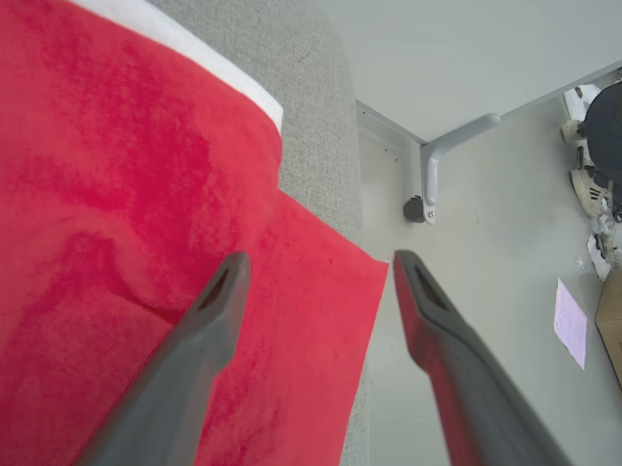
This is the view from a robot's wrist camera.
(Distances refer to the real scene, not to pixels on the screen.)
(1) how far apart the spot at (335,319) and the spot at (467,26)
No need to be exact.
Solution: As the crow flies, the spot at (335,319) to the spot at (467,26) is 58 centimetres.
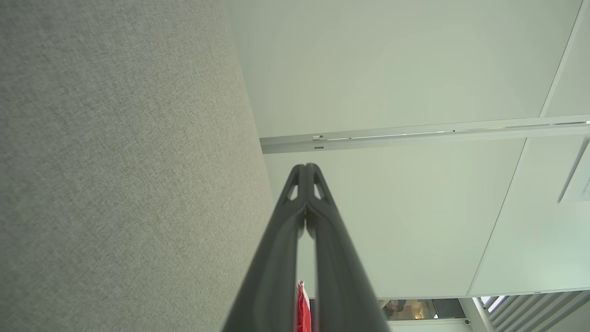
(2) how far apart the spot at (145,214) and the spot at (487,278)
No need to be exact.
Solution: As the crow flies, the spot at (145,214) to the spot at (487,278) is 160 centimetres.
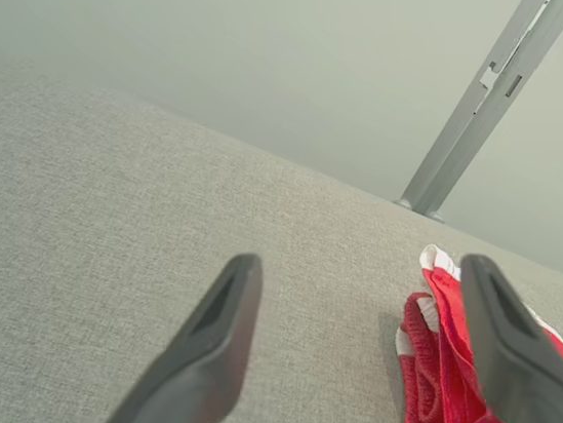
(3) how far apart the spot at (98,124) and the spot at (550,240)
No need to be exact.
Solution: As the crow flies, the spot at (98,124) to the spot at (550,240) is 77 centimetres.
